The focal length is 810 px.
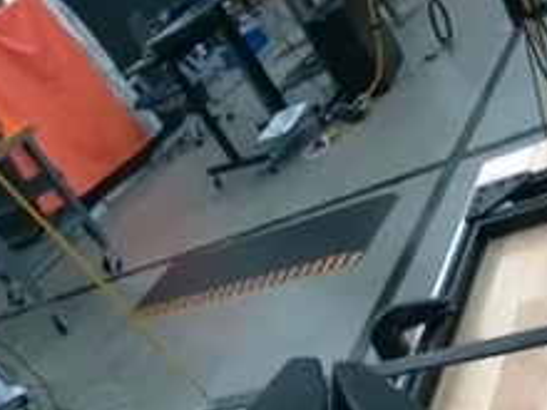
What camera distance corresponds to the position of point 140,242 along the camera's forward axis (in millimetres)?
4975

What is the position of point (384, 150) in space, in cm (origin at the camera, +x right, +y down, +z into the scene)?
(52.8, -25.8, 391.8)

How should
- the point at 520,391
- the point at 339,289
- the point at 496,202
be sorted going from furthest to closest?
the point at 339,289 > the point at 496,202 > the point at 520,391

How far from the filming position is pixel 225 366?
2.91 metres

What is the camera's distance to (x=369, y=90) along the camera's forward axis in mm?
4896

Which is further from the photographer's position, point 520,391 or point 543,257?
point 543,257

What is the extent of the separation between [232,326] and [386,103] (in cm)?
192.8

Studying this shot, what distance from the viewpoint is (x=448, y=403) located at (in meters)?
0.61

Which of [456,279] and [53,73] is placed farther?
[53,73]

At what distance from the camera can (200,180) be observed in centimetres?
541.5

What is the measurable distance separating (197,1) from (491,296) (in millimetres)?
4559

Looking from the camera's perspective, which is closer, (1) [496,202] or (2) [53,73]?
(1) [496,202]

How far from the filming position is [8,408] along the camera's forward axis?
3455mm

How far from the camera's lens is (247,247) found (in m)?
3.87

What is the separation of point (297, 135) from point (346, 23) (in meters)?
0.71

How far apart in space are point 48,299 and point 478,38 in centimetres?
297.4

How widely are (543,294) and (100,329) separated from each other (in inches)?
140.39

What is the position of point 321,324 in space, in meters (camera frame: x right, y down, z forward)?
(0.165, 0.413, 2.762)

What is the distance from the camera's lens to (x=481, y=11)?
5077mm

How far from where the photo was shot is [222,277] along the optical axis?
3.68 m

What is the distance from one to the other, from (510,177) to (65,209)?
4481mm

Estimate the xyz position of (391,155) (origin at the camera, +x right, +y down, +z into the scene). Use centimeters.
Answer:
(54.8, -22.7, 380.5)

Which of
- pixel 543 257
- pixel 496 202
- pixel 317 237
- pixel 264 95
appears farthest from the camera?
pixel 264 95
